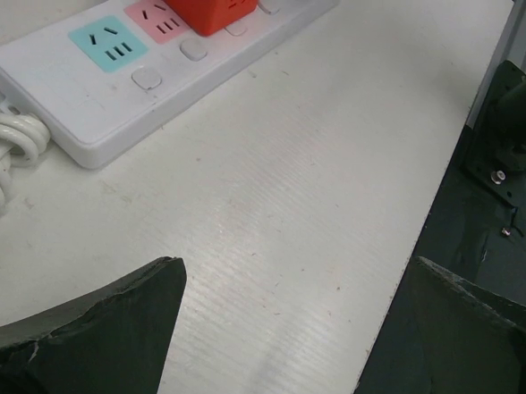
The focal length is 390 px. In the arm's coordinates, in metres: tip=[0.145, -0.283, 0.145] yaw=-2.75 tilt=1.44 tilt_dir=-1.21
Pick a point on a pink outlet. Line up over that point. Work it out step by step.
Pink outlet: at (161, 33)
Going straight down, the gripper lands at: (253, 341)
Gap right in the picture ≈ -0.088 m
Gap up in the picture ≈ 0.189 m
Picture right, in the arm's axes = (cos(yaw), sin(yaw)) = (cos(-2.75), sin(-2.75)) = (-0.924, -0.382)
Picture up, in the arm's axes = (-sin(yaw), cos(yaw)) = (0.382, -0.924)
Move = gap right * picture right + gap up * picture up = -0.088 * (-0.924, -0.382) + 0.189 * (0.382, -0.924) = (0.154, -0.141) m
New position = tip + move = (0.145, -0.283) + (0.154, -0.141) = (0.299, -0.424) m
Distance to move = sqrt(0.154^2 + (-0.141)^2) = 0.209 m
Lined up before moving (within 0.02 m)? 0.209 >= 0.02, so no
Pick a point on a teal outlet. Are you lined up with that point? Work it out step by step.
Teal outlet: at (106, 40)
Going straight down, the gripper lands at: (253, 341)
Gap right in the picture ≈ -0.118 m
Gap up in the picture ≈ 0.168 m
Picture right, in the arm's axes = (cos(yaw), sin(yaw)) = (cos(-2.75), sin(-2.75)) = (-0.924, -0.382)
Picture up, in the arm's axes = (-sin(yaw), cos(yaw)) = (0.382, -0.924)
Move = gap right * picture right + gap up * picture up = -0.118 * (-0.924, -0.382) + 0.168 * (0.382, -0.924) = (0.173, -0.110) m
New position = tip + move = (0.145, -0.283) + (0.173, -0.110) = (0.318, -0.393) m
Distance to move = sqrt(0.173^2 + (-0.110)^2) = 0.205 m
Lined up (within 0.02 m)? 0.205 >= 0.02, so no
